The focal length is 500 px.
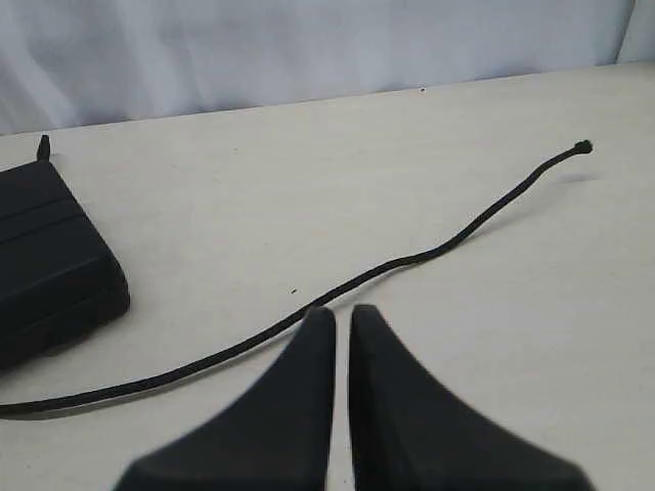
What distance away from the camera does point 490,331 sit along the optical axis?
34.4 cm

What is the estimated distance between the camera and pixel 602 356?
0.320m

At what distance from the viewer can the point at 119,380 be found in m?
0.343

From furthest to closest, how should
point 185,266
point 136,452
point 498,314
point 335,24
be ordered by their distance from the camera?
1. point 335,24
2. point 185,266
3. point 498,314
4. point 136,452

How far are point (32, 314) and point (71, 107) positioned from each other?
458 mm

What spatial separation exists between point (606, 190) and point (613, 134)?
0.389ft

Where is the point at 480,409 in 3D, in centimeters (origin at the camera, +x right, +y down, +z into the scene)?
(9.0, 10.8, 29.8)

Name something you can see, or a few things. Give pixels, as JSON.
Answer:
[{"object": "cord", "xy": [431, 254]}]

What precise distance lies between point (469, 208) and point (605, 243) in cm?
11.2

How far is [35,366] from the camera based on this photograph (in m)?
0.359

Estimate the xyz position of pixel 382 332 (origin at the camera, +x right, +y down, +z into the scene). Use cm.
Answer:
(1.1, 2.2, 10.1)

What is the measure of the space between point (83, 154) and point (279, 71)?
27.2 cm

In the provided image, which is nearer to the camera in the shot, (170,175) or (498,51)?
(170,175)

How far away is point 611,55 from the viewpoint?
2.301 ft

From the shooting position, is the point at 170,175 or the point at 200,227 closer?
the point at 200,227

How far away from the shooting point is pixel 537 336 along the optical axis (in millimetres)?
337

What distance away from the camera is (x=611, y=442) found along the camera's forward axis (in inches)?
10.83

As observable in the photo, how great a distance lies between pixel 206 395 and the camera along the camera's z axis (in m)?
0.326
